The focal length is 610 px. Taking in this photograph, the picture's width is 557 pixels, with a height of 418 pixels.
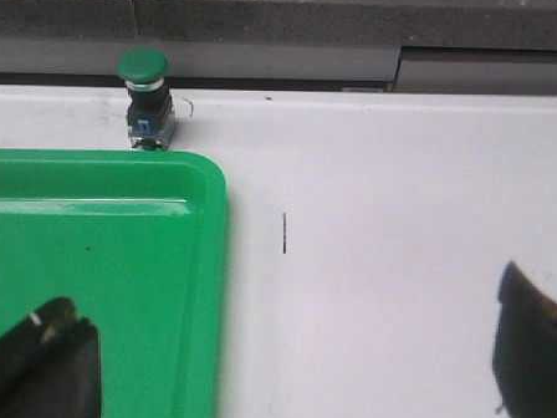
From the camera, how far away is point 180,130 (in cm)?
51.5

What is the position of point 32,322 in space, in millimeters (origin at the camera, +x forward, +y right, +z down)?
(101, -40, 18)

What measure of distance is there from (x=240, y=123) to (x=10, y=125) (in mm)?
192

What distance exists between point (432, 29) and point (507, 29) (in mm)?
61

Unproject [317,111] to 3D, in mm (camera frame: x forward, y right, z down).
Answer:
(537, 35, -86)

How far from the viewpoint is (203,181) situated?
0.436 m

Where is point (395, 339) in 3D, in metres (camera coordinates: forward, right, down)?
(0.390, 0.073, 0.081)

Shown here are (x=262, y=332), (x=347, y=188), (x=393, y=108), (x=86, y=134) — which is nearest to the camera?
(x=262, y=332)

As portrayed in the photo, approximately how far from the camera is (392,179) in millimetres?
482

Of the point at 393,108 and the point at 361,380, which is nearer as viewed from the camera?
the point at 361,380

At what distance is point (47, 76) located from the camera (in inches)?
22.14

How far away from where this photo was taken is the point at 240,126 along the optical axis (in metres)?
0.520

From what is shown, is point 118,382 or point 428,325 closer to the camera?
point 118,382

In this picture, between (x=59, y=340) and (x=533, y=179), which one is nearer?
(x=59, y=340)

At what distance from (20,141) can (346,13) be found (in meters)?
0.284

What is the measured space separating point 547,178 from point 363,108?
0.161m

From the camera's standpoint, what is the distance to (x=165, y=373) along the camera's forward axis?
14.46 inches

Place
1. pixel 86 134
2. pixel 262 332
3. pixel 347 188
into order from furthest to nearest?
pixel 86 134
pixel 347 188
pixel 262 332

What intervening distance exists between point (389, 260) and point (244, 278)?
0.102 m

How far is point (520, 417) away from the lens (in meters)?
0.108

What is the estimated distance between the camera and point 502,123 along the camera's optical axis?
1.744 ft

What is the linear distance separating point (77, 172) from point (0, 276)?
0.087 metres

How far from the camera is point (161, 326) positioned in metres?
0.388
